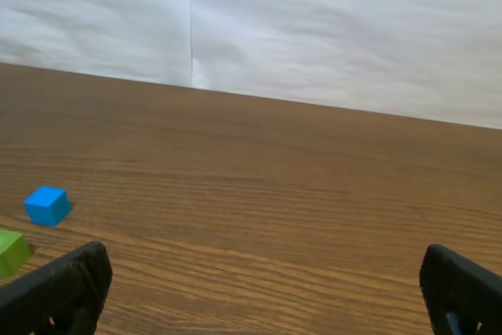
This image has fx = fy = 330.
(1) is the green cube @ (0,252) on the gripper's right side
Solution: no
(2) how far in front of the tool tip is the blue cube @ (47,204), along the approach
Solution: 178 mm
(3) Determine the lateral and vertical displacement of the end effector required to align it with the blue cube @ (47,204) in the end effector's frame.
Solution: left 212 mm, down 112 mm
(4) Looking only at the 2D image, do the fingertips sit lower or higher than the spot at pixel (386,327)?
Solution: higher
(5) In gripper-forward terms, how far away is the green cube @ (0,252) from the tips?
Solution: 115 mm
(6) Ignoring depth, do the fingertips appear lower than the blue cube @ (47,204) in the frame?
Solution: yes
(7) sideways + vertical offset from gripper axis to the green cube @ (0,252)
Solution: left 212 mm, down 113 mm
